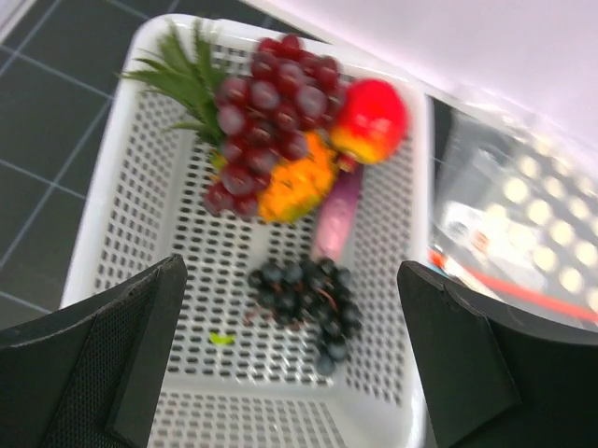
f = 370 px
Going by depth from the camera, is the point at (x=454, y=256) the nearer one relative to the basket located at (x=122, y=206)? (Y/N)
N.
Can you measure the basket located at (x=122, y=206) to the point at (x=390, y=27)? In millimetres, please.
approx 369 mm
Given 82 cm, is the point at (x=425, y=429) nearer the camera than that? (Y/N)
Y.
